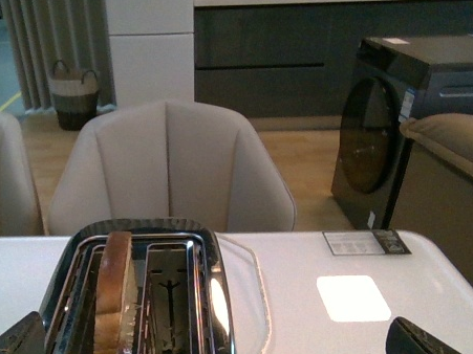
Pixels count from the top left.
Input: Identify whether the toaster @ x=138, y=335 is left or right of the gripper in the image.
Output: left
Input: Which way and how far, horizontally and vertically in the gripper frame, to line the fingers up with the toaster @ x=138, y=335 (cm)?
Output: 3.9 cm to the left / 15.0 cm down
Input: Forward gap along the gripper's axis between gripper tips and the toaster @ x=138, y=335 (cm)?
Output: 15.5 cm
